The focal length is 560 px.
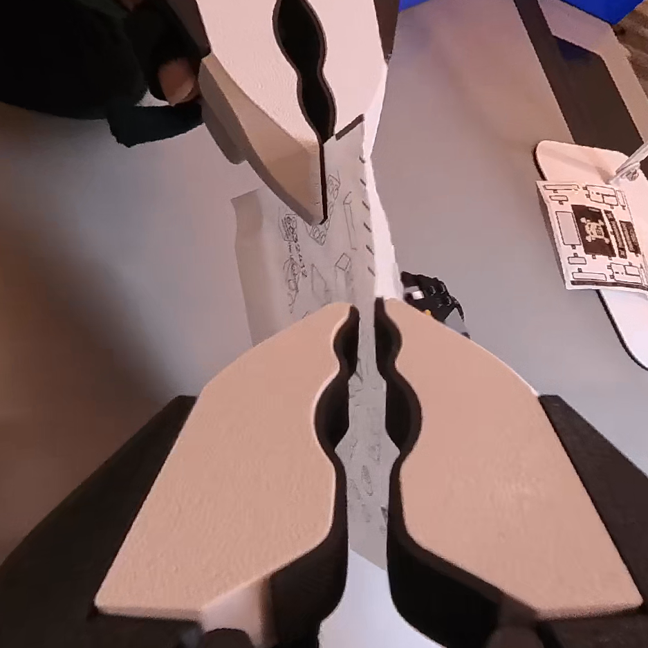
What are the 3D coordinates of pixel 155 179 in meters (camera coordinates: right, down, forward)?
(-0.084, -0.074, 0.300)

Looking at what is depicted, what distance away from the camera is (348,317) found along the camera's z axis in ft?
0.392

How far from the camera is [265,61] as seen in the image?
17.0cm

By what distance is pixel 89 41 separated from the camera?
0.299 meters

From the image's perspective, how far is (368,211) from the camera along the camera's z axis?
0.150m

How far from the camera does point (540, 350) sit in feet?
1.221

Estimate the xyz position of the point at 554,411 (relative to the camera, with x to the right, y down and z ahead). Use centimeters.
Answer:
(3.9, 1.5, 8.9)

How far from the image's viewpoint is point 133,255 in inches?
10.85

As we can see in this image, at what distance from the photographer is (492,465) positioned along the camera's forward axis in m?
0.079

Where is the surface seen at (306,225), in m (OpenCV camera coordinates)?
(-0.004, -0.032, 0.184)

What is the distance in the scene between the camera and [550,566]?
0.212 ft

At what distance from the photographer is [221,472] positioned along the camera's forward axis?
8.2 centimetres
